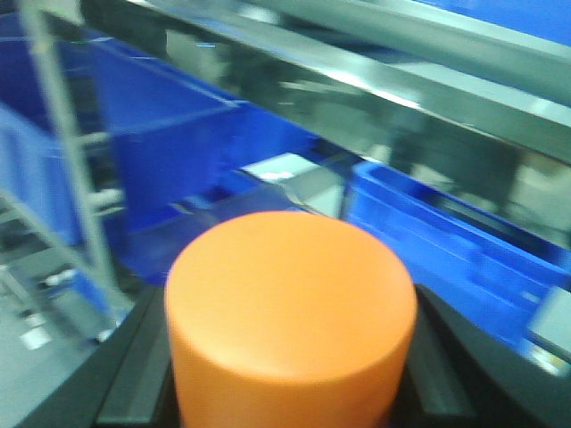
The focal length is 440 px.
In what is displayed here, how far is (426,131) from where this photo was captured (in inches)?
8.57

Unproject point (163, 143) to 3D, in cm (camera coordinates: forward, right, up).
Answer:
(70.5, -19.6, 9.0)

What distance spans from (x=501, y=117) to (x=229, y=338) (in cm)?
18.1

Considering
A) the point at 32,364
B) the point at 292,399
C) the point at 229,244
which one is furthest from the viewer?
the point at 32,364

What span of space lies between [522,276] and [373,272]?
620 mm

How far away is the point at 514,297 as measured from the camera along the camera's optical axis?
0.629 meters

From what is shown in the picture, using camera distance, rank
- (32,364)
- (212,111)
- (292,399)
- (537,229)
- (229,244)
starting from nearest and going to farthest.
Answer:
(292,399)
(229,244)
(537,229)
(212,111)
(32,364)

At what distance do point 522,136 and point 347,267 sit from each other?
0.488 feet

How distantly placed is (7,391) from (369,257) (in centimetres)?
133.1

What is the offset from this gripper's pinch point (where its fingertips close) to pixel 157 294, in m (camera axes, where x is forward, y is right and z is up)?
(-0.015, -0.031, 0.007)

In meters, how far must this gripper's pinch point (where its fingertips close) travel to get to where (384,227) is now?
0.629

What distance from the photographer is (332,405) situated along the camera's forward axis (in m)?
0.071

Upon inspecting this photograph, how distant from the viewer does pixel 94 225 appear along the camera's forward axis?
552 mm

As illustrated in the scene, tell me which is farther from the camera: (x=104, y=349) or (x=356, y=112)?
(x=356, y=112)

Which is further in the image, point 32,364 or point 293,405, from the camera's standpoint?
point 32,364

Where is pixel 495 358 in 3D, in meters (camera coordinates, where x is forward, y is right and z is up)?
(0.092, 0.043, -0.033)

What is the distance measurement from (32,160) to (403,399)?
0.668 meters

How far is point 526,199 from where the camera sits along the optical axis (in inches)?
7.98

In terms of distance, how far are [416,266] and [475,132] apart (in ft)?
1.760

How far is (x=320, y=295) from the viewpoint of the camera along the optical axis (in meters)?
0.081

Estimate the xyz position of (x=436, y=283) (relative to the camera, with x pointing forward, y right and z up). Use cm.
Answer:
(69.3, 23.5, -13.1)

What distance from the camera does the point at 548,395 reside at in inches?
3.20

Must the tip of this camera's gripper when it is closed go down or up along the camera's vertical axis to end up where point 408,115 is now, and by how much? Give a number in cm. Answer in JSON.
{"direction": "up", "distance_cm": 7.2}

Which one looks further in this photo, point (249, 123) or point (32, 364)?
point (32, 364)

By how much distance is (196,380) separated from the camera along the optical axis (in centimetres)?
7.6

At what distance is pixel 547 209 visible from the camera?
19.9 centimetres

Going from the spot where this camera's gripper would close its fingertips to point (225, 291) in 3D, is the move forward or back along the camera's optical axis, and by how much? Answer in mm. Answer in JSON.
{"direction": "back", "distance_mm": 39}
